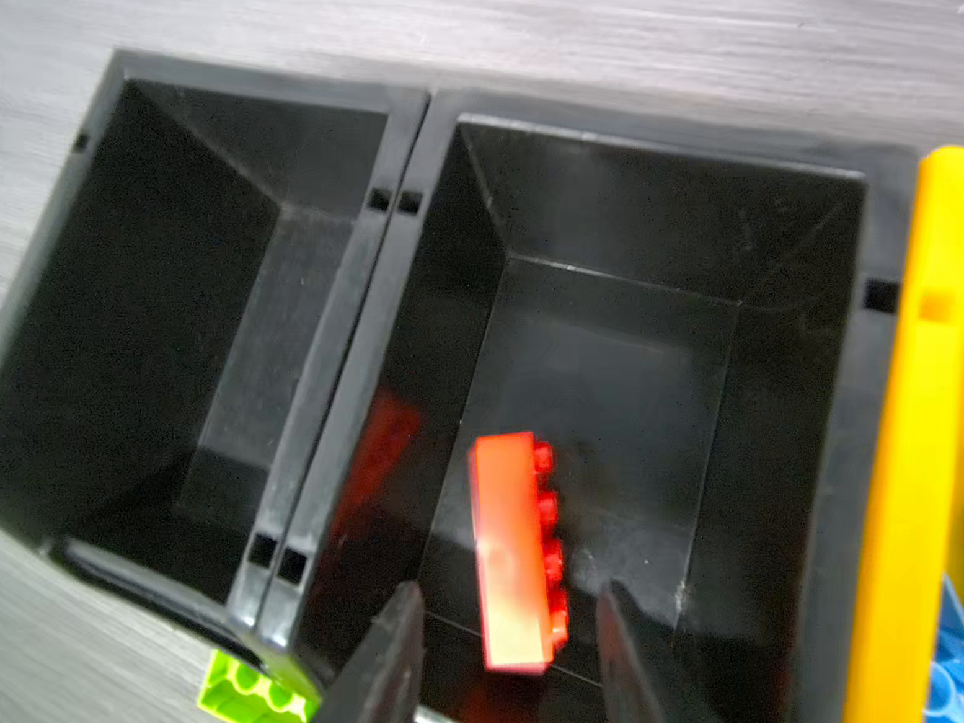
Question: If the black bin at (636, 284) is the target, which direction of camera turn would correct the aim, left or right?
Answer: right

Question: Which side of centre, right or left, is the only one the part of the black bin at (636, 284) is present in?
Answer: right

